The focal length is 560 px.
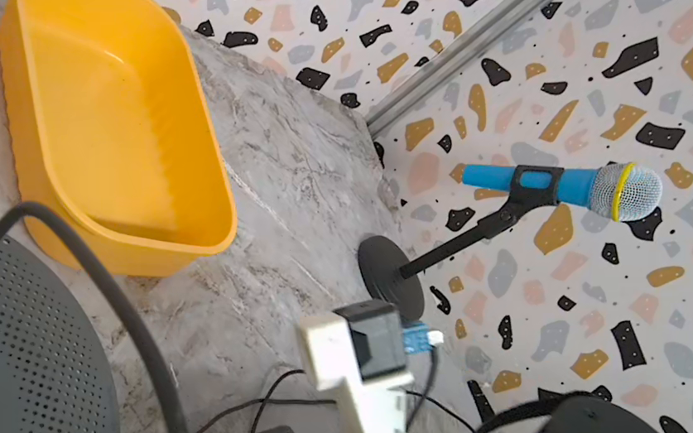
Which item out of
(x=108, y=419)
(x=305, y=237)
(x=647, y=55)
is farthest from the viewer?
(x=647, y=55)

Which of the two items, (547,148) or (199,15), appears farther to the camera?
(547,148)

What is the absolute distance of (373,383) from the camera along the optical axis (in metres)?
0.27

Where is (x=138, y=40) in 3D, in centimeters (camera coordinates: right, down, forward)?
(-19.1, -15.0, 50.4)

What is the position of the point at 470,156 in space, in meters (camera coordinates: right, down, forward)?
(0.169, -0.074, 0.910)

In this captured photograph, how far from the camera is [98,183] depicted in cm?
42.0

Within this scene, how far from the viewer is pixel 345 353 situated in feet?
0.86

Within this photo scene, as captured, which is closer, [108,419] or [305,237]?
[108,419]

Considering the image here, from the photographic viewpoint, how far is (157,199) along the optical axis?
1.522 ft

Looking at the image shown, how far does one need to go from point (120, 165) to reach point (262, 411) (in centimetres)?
22.6

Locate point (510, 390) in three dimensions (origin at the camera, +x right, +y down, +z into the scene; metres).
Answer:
(0.216, 0.230, 0.825)

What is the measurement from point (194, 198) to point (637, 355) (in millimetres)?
587

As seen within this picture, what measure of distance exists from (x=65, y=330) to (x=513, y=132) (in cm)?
73.8

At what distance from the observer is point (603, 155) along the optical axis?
825mm

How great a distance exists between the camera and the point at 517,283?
0.85 meters

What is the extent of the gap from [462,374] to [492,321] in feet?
0.34

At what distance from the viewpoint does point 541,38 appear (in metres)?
0.89

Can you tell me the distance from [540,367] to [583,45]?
39.8 cm

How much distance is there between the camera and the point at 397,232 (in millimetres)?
831

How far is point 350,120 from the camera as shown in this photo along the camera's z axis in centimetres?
89.0

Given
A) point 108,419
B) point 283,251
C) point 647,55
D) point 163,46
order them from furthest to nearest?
point 647,55, point 283,251, point 163,46, point 108,419

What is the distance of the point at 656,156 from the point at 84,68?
2.212 ft

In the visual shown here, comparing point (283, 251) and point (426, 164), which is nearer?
point (283, 251)
